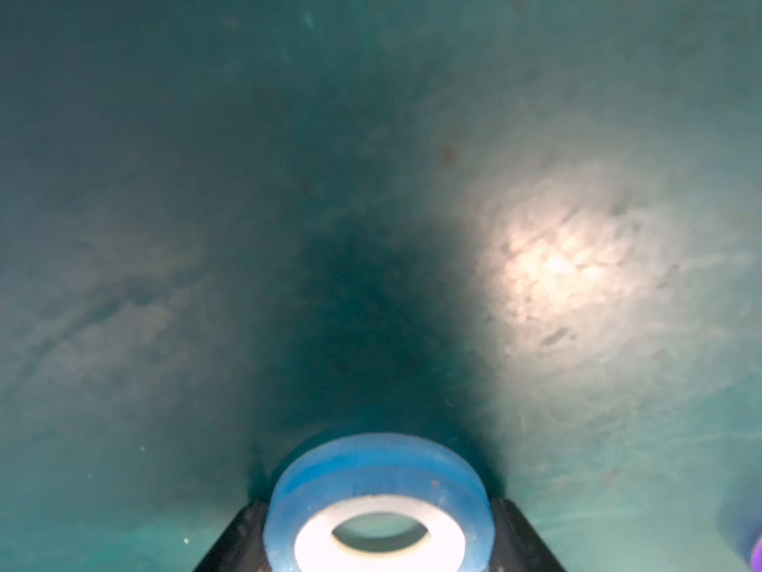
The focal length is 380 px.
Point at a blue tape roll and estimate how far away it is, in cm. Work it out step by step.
Position in the image: (365, 467)
Opposite edges: (267, 518), (492, 518)
Apparent size = 492 − 267 = 225 px
True size ≈ 5.0 cm
Distance from the camera = focal length × true size ÷ apparent size = 380 × 5.0 ÷ 225 = 8.4 cm
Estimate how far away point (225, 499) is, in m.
0.09
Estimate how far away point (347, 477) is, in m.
0.08
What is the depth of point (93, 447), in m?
0.08
